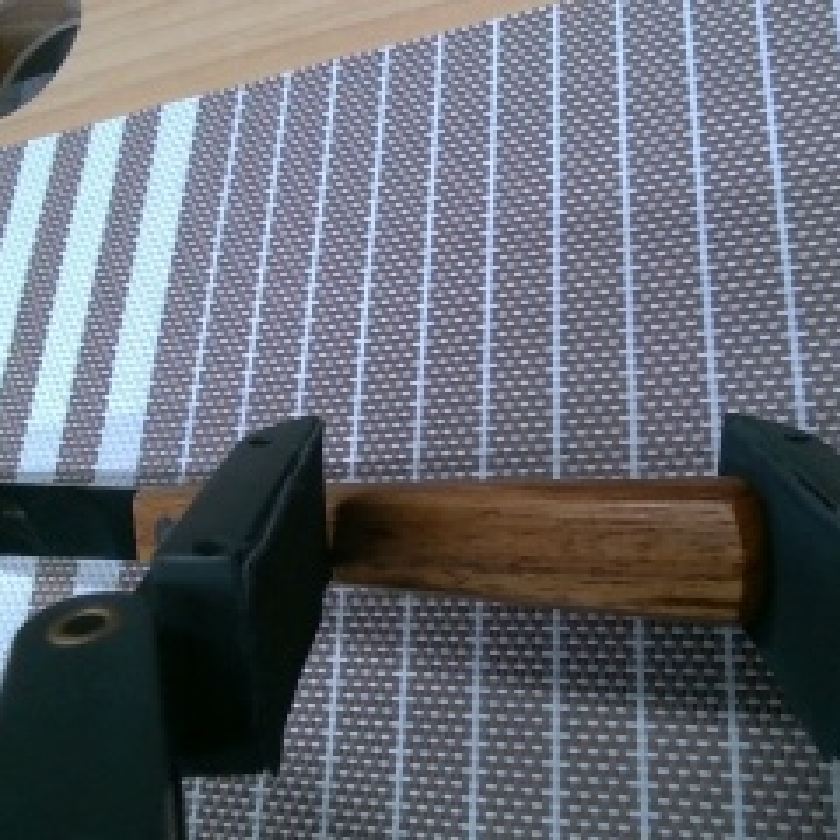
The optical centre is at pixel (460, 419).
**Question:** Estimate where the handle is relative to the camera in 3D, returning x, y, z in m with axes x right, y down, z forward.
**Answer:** (0.018, 0.015, 0.086)

